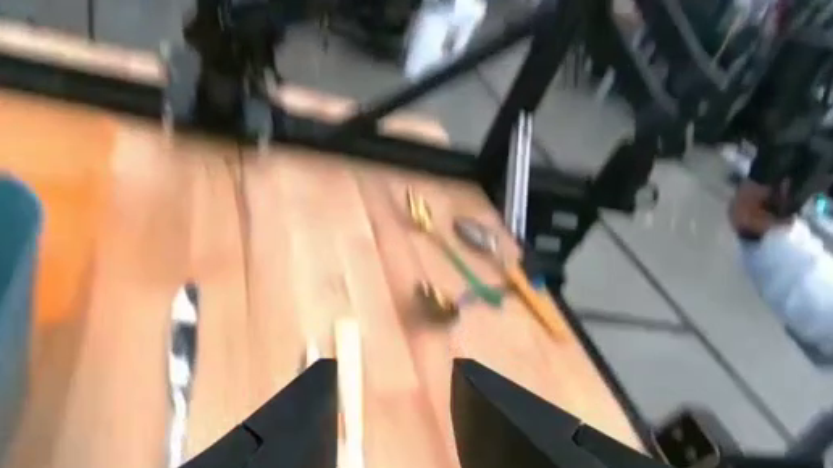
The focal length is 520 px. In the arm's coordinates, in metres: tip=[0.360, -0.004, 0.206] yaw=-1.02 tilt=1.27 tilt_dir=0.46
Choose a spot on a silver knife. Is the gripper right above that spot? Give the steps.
Silver knife: at (181, 355)
Where the gripper would land: below the image
Error right in the image ≈ -0.075 m
Error up in the image ≈ 0.186 m
Image right, in the arm's axes = (cos(yaw), sin(yaw)) = (cos(-1.02), sin(-1.02)) = (0.523, -0.852)
Image up, in the arm's axes = (-sin(yaw), cos(yaw)) = (0.852, 0.523)
Move = error right × image right + error up × image up = -0.075 × (0.523, -0.852) + 0.186 × (0.852, 0.523) = (0.119, 0.161) m
Target = tip + move = (0.360, -0.004) + (0.119, 0.161) = (0.479, 0.157) m
Distance to move = √(0.119² + 0.161²) = 0.200 m
Lined up (within 0.02 m)? 0.200 ≥ 0.02, so no
